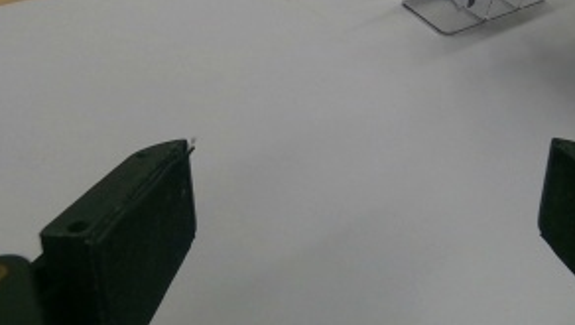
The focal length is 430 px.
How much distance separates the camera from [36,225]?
223mm

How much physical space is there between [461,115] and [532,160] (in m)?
0.050

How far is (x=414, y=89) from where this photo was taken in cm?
28.3

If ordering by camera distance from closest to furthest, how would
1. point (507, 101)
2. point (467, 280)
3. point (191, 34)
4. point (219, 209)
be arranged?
point (467, 280)
point (219, 209)
point (507, 101)
point (191, 34)

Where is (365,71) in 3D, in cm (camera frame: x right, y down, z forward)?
(5.5, -6.4, 29.5)

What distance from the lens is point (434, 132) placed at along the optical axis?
10.14 inches

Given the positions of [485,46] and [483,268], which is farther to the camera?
[485,46]

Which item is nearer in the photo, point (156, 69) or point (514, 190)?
point (514, 190)

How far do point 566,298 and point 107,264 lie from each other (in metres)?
0.204

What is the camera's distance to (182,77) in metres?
0.294

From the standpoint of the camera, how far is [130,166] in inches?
3.32

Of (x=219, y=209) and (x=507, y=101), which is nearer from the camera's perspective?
(x=219, y=209)

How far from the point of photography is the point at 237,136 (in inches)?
10.20

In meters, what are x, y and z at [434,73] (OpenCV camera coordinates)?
(0.104, -0.063, 0.293)

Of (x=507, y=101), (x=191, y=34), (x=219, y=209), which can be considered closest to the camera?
(x=219, y=209)

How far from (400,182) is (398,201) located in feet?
0.044

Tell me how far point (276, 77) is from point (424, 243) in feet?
0.488

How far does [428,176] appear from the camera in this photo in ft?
0.776

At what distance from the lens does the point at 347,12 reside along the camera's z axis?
345 millimetres

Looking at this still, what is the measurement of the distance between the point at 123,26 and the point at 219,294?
233mm

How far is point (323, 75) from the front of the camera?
0.294 meters

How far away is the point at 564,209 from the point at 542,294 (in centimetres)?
13.1

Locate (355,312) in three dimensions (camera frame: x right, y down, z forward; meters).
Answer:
(0.030, 0.066, 0.190)
